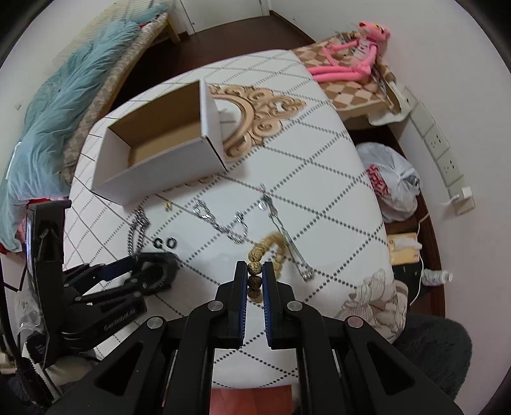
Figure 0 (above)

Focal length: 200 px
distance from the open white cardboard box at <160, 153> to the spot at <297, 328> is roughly 19.0 cm
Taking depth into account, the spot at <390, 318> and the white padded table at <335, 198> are 15.2 cm apart.
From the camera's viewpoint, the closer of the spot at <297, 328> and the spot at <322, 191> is the spot at <297, 328>.
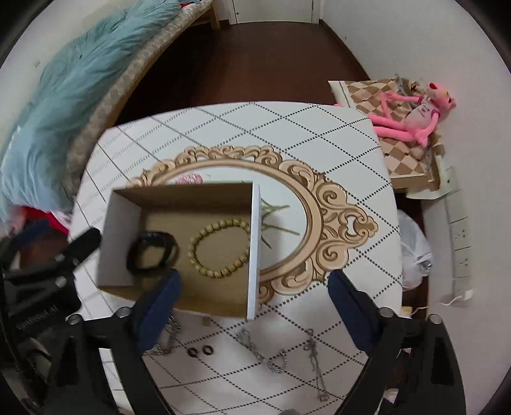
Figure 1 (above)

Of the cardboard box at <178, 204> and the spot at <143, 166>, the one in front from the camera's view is the cardboard box at <178, 204>.
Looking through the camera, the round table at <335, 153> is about 25.2 cm away.
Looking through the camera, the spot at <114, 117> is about 46.4 cm away.
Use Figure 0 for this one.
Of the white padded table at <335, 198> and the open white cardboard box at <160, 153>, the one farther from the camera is the white padded table.
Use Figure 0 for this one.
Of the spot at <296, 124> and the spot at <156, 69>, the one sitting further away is the spot at <156, 69>.
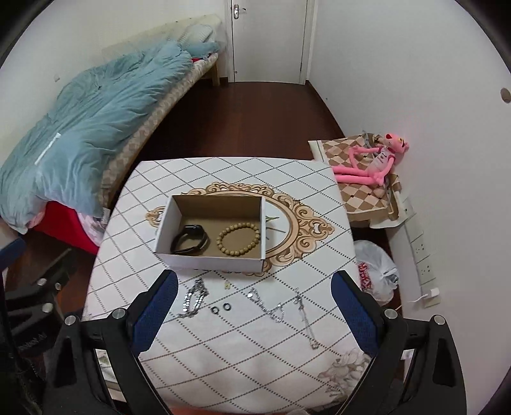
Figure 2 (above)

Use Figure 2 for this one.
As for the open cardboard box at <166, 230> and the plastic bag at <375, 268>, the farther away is the plastic bag.
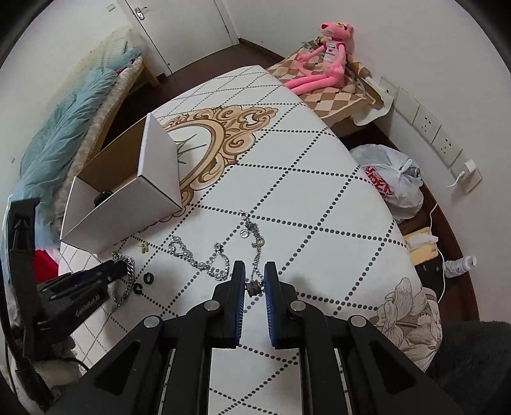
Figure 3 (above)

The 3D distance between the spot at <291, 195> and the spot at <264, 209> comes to 2.8 cm.
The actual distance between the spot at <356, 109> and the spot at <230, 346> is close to 66.4 cm.
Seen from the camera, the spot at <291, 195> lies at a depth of 18.0 cm.
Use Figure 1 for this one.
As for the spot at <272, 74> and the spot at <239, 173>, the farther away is the spot at <272, 74>.
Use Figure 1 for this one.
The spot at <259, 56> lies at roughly 101.0 cm from the camera.
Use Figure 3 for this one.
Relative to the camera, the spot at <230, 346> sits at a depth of 6.1 cm.
